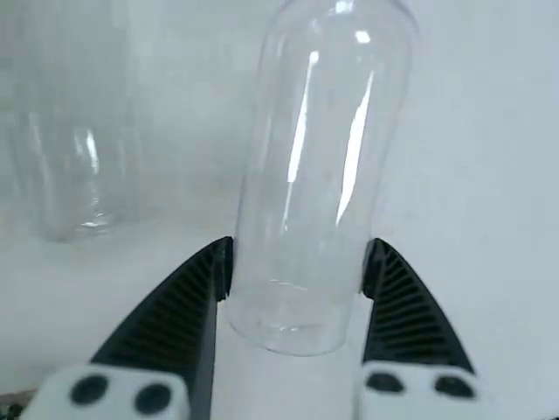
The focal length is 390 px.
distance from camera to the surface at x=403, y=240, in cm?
18
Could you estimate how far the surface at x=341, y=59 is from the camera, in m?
0.15
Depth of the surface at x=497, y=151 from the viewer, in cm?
18
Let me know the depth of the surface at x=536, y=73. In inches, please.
7
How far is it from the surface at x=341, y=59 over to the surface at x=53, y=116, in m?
0.11
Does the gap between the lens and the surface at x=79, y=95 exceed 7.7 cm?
yes
